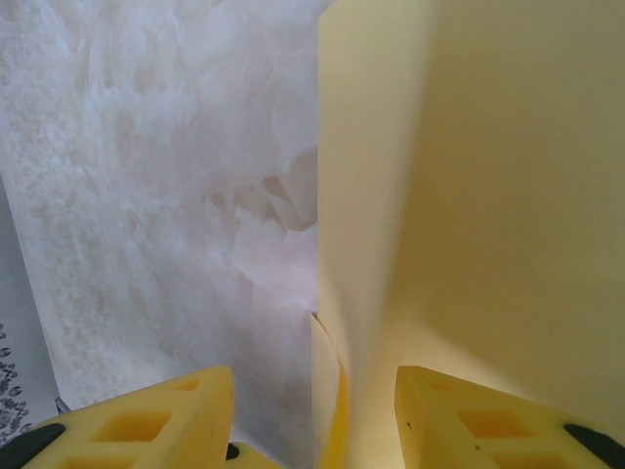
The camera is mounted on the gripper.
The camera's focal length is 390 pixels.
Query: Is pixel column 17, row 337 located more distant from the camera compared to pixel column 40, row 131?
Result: yes
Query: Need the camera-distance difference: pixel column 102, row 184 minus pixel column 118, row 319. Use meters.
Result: -0.037
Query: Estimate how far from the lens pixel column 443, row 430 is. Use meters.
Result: 0.062
